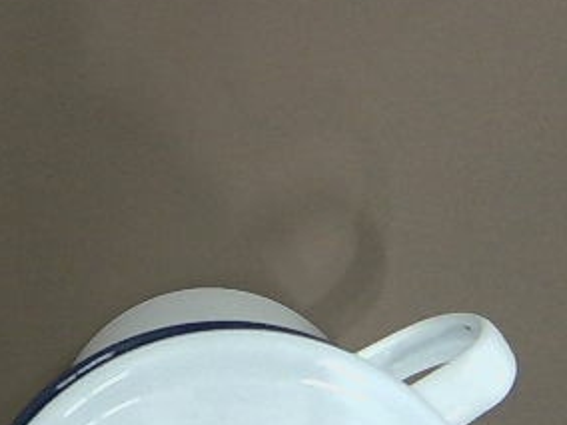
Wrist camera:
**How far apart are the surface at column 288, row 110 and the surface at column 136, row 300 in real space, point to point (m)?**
0.076 m

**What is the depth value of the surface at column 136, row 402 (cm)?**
16.8 cm

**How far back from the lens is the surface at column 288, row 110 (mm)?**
291 mm

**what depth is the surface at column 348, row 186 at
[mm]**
294 mm

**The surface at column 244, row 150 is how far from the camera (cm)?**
29.0 cm

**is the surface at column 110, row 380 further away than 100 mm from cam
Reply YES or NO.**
YES

